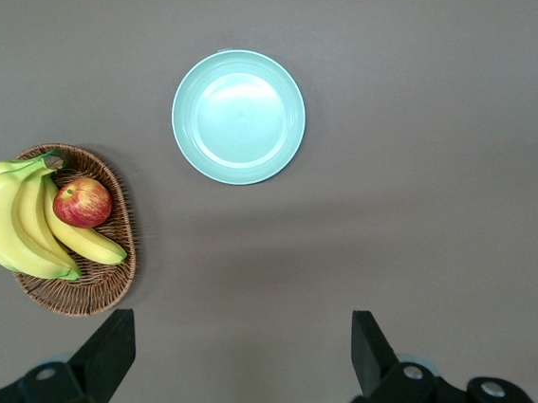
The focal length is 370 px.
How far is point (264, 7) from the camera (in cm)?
54.6
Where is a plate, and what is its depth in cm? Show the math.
Pixel: (238, 108)
Opposite edges: (238, 49), (238, 184)
Size in the image = 184 - 49 = 135 px
True size ≈ 19.9 cm
Depth = focal length * true size / size in the image = 370 * 19.9 / 135 = 54.5 cm
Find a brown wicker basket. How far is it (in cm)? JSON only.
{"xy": [103, 284], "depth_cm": 60.1}
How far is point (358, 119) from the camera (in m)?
0.564
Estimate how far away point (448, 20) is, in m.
0.539
